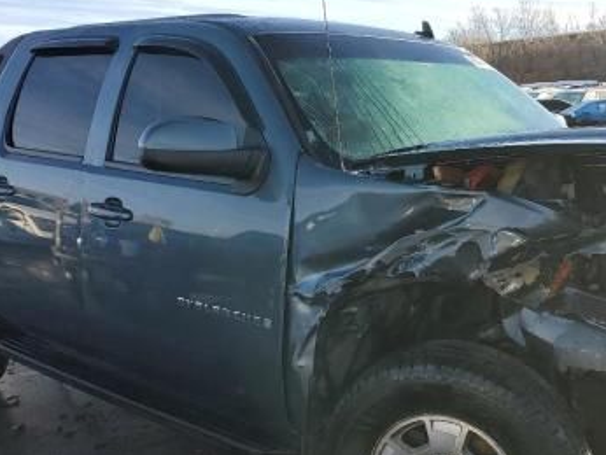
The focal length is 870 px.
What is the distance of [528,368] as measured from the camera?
2.57 metres

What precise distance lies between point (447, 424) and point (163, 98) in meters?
1.77

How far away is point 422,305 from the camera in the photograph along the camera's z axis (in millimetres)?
2888

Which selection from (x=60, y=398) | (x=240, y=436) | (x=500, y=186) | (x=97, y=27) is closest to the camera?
(x=500, y=186)

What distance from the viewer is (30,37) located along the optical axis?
4.61 metres

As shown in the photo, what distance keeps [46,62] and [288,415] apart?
2295 mm

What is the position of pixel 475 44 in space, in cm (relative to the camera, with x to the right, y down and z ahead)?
(1476, -1566, 7363)

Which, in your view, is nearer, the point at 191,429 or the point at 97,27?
the point at 191,429

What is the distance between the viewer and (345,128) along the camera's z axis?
3182 mm

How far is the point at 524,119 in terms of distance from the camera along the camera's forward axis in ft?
12.8

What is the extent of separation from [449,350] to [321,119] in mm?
989

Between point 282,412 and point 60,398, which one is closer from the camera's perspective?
point 282,412

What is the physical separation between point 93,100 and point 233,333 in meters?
1.37

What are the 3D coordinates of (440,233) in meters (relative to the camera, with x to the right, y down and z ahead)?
(0.43, 0.02, 2.68)

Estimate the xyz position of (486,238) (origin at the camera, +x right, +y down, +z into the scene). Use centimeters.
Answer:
(56, 3, 262)

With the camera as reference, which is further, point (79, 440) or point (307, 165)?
point (79, 440)

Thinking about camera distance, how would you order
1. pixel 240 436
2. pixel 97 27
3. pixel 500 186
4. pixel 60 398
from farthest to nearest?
1. pixel 60 398
2. pixel 97 27
3. pixel 240 436
4. pixel 500 186

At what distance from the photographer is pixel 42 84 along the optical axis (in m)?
4.33

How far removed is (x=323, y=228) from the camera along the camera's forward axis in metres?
2.89

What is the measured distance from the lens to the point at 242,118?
3.23 metres

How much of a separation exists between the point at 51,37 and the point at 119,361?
171 cm

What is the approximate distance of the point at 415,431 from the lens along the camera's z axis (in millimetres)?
2779

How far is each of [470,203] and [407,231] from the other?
0.22 meters
